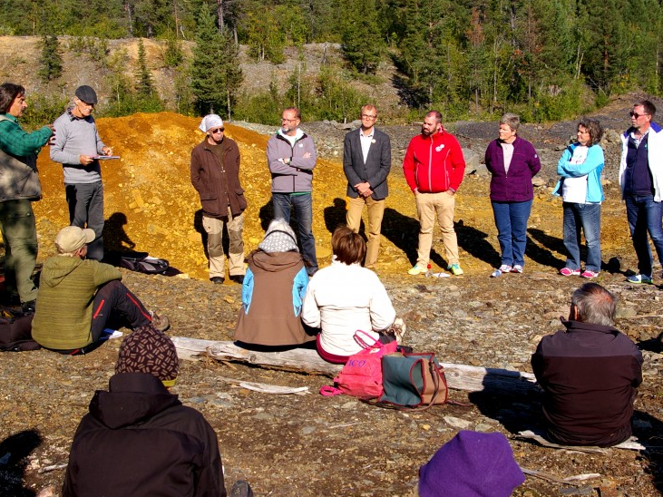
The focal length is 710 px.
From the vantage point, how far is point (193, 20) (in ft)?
154

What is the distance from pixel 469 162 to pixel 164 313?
10050mm

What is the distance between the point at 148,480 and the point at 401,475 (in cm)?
203

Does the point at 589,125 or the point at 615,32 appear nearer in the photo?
the point at 589,125

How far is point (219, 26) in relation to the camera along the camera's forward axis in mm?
46215

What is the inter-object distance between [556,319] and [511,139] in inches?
95.9

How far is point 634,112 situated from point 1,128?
658 cm

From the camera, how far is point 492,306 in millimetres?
8116

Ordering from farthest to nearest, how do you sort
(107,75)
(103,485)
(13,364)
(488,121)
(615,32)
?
(615,32) → (107,75) → (488,121) → (13,364) → (103,485)

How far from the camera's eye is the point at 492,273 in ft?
30.5

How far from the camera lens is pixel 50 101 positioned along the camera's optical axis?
111 feet

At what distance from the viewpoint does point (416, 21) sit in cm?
3812

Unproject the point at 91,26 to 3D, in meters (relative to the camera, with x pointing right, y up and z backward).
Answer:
(-14.61, 13.49, -42.86)

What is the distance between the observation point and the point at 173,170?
12.0 meters

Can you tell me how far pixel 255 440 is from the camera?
482cm

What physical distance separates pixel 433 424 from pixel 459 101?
33901 mm

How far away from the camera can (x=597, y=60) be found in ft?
146

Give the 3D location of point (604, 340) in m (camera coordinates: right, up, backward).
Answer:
(1.63, -0.55, -4.24)

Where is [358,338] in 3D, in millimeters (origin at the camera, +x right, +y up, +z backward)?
(214, -706, -5583)

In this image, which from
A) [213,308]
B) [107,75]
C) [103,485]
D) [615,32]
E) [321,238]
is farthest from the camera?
[615,32]

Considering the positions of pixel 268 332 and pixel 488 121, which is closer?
pixel 268 332

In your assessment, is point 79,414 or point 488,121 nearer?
point 79,414

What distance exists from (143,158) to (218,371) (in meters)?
6.93
